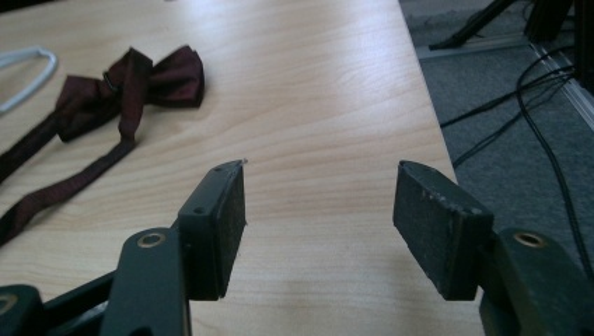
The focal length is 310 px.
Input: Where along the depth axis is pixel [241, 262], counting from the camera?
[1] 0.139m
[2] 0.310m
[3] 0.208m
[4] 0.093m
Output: [1]
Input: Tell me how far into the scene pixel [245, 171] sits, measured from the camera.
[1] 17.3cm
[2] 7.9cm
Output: [1]
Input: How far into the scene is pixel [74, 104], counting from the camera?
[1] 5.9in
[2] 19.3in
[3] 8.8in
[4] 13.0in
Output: [3]
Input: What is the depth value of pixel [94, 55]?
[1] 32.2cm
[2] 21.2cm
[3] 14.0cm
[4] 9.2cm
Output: [1]
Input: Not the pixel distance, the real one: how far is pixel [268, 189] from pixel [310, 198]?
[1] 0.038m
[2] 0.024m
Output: [2]
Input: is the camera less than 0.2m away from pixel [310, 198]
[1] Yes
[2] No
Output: [1]
